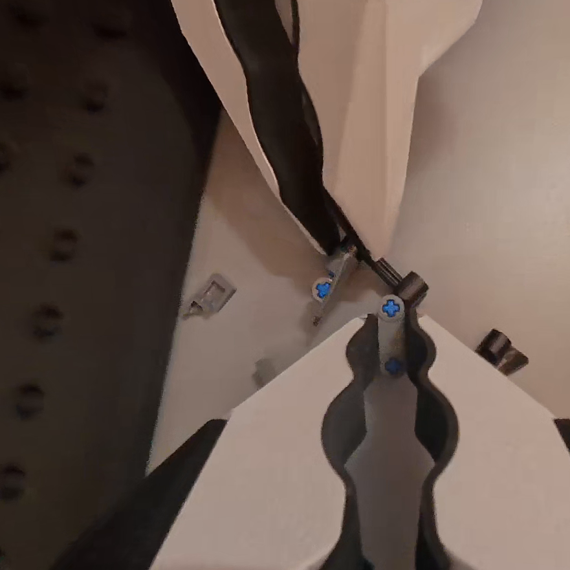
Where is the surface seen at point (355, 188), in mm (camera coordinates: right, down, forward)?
(18, -21, 128)

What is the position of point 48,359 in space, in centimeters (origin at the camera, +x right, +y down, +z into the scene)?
(-6.2, 2.3, 15.6)

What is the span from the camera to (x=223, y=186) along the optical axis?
0.179m

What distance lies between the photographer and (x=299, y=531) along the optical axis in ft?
0.228

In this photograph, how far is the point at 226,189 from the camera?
0.179 m

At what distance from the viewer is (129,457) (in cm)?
15.5

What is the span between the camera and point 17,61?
0.178 m

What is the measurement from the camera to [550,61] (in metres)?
0.165

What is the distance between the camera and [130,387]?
15.7 cm

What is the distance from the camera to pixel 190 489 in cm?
8.0

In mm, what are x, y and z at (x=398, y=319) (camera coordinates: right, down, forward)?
(35, 11, 152)

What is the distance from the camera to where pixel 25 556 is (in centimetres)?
14.4
